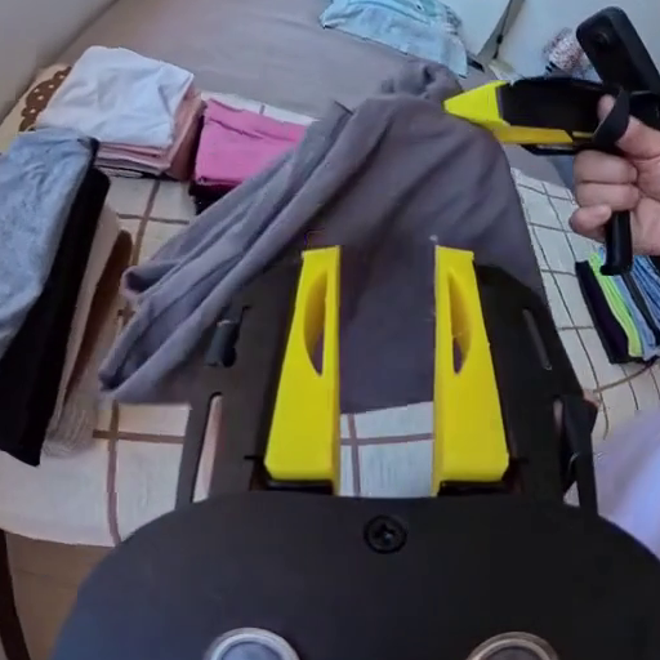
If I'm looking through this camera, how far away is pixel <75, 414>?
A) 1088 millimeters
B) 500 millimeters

B

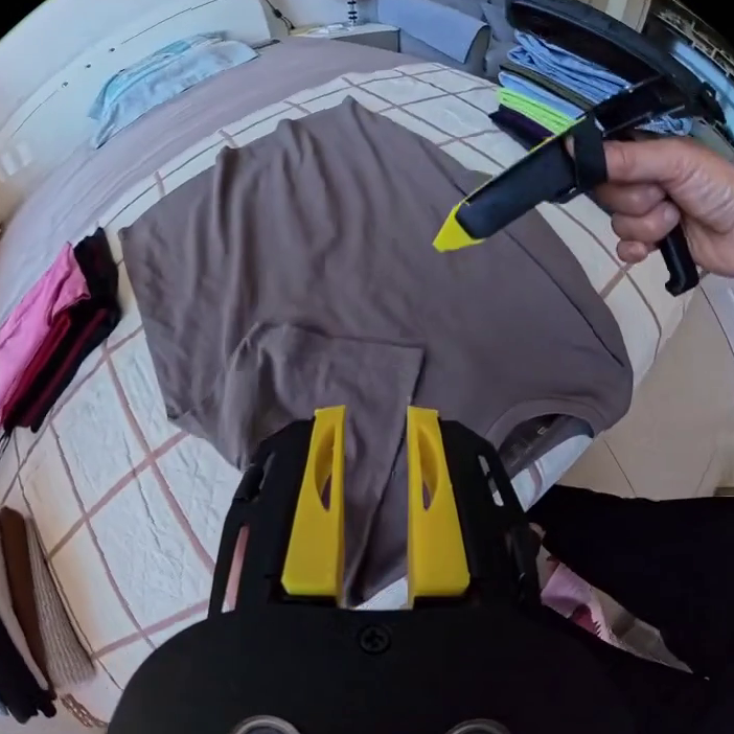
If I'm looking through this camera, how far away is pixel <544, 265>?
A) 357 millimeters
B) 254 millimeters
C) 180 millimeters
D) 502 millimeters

A

